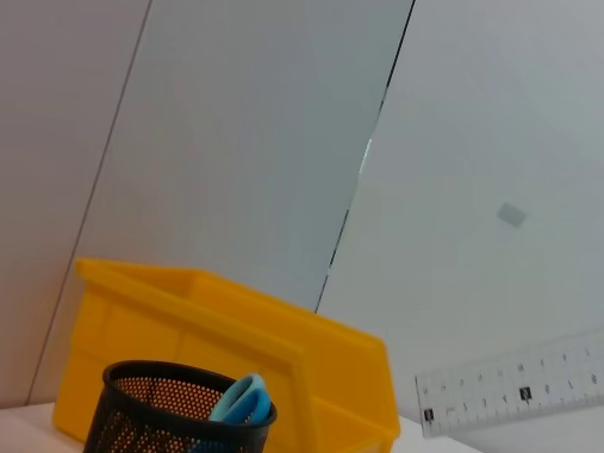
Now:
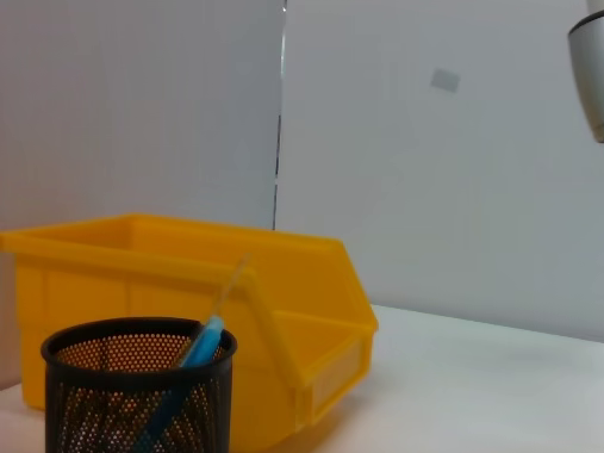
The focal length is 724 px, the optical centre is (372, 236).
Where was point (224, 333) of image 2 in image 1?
[268, 401]
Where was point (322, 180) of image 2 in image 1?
[373, 280]
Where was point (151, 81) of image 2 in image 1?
[246, 155]
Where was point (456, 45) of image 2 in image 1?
[529, 186]
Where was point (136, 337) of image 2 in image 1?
[184, 385]
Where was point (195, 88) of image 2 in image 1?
[282, 170]
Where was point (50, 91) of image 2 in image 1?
[159, 143]
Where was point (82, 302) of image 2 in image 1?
[136, 340]
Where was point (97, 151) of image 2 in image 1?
[181, 206]
